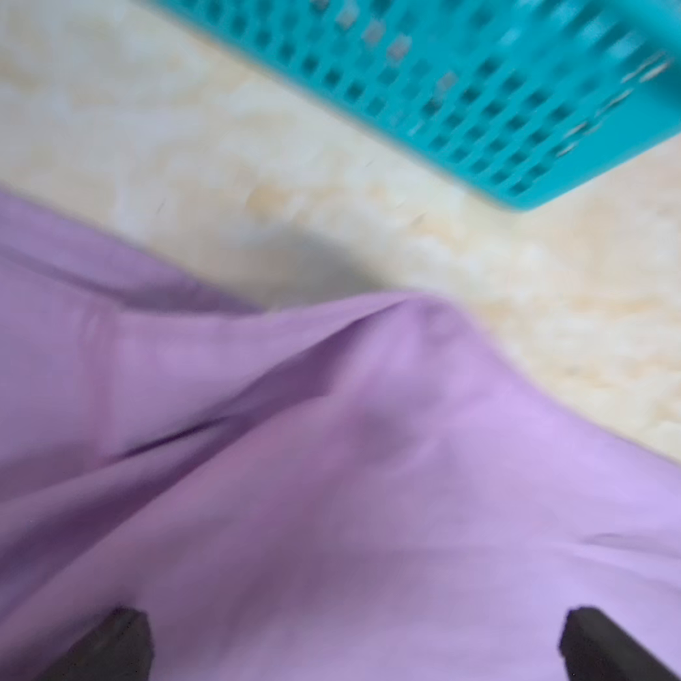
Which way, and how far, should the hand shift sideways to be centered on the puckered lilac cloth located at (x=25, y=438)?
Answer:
3.7 inches left
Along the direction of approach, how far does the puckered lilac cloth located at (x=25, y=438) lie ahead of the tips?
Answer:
1.8 inches
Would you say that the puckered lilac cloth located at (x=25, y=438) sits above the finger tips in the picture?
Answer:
Yes
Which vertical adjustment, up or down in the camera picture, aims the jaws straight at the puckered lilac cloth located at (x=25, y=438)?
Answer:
Up
